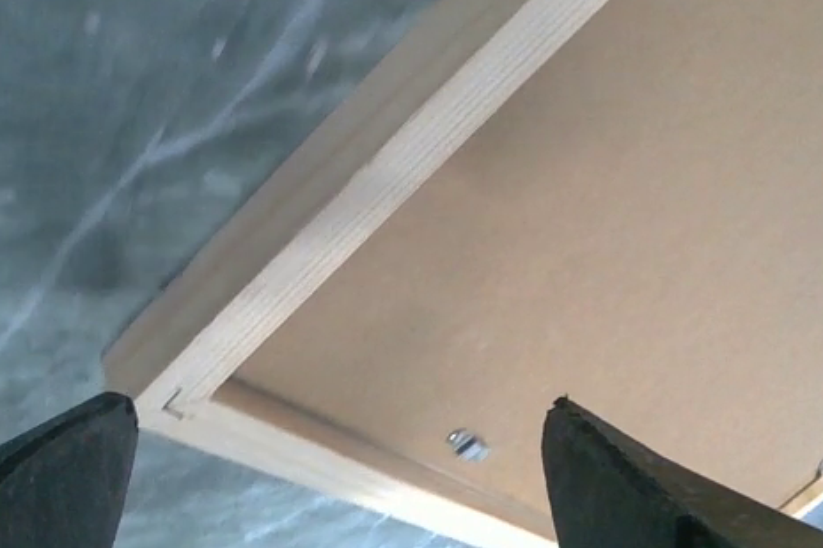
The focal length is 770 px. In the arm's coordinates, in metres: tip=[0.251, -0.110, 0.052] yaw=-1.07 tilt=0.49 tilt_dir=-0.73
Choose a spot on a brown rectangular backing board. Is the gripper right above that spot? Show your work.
Brown rectangular backing board: at (783, 190)
Where the gripper would land: (272, 309)
Offset right in the image ~ 0.176 m
Offset up in the image ~ -0.020 m (as if seen from straight overhead; perspective puts the point's pixel above the landing spot)
Image right, in the arm's axes = (cos(yaw), sin(yaw)) = (cos(-1.07), sin(-1.07)) = (0.480, -0.877)
Image up, in the arm's axes = (-sin(yaw), cos(yaw)) = (0.877, 0.480)
Move = offset right * image right + offset up * image up = 0.176 * (0.480, -0.877) + (-0.020) * (0.877, 0.480) = (0.067, -0.164) m
Target = tip + move = (0.251, -0.110) + (0.067, -0.164) = (0.318, -0.274) m
Length of the move = sqrt(0.067**2 + (-0.164)**2) = 0.177 m
Lined up (within 0.02 m)? 0.177 >= 0.02, so no
